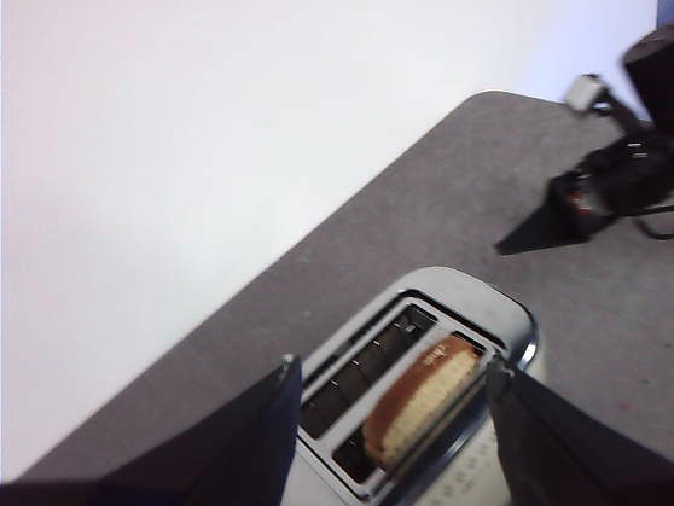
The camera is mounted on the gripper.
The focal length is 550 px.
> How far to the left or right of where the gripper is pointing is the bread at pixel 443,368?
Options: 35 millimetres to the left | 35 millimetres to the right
35 millimetres to the right
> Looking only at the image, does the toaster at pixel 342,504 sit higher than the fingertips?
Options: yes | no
no
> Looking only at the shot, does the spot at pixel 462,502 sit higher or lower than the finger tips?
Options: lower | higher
lower
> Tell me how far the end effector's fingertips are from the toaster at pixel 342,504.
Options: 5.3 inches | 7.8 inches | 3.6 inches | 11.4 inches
11.4 inches
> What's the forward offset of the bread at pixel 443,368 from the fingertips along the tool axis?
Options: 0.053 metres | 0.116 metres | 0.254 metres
0.254 metres
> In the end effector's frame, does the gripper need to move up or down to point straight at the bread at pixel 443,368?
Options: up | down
down
